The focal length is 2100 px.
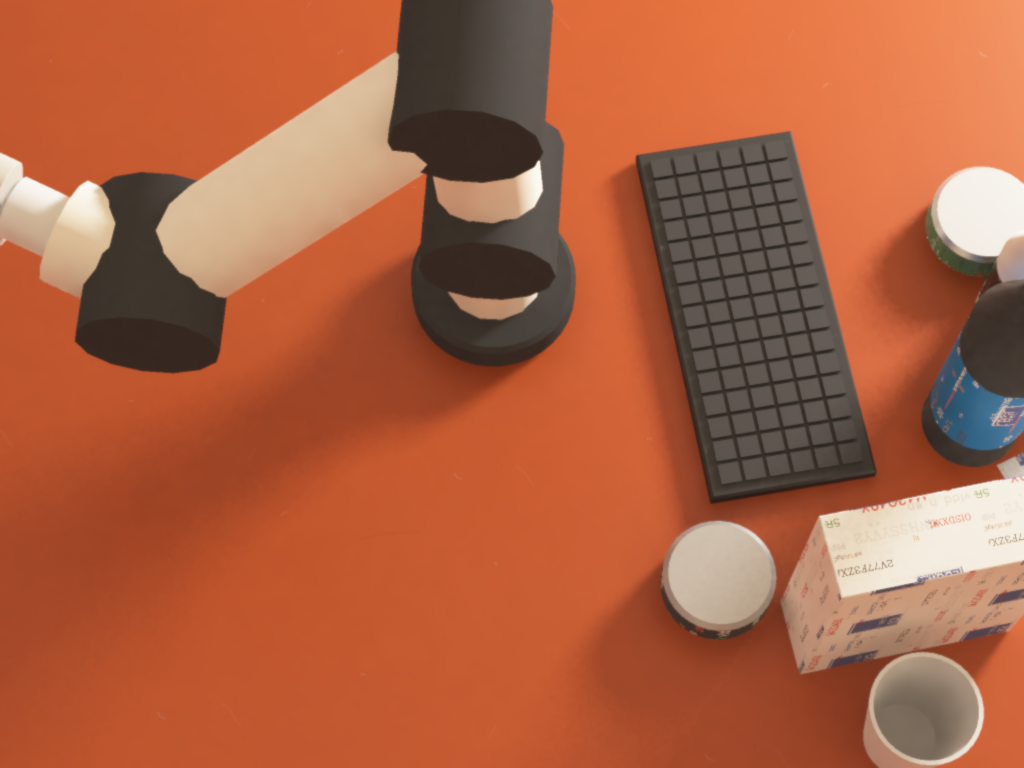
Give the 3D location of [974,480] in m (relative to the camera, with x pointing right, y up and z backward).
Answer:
(0.359, -0.075, -1.627)

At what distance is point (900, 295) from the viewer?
66.28 inches

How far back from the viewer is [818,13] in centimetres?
177.8

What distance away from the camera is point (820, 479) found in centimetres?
161.3

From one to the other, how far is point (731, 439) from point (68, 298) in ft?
1.77

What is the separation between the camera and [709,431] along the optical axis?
1.63 metres

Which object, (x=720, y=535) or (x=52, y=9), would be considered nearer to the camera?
(x=720, y=535)

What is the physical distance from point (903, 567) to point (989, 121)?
514mm

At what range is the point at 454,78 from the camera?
1301 millimetres

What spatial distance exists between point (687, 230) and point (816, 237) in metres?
0.10

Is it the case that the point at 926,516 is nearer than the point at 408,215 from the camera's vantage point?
Yes

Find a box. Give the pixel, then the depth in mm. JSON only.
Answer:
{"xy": [908, 576], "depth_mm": 1377}

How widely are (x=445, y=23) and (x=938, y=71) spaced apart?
595 millimetres

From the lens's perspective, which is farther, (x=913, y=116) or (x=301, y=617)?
(x=913, y=116)

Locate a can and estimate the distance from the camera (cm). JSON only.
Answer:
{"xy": [974, 218], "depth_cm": 167.0}

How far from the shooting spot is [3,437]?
1639mm

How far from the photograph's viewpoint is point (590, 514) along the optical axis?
1616mm

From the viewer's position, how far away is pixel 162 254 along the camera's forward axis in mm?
1404

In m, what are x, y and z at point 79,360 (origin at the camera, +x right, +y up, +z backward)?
(-0.343, 0.019, -1.662)
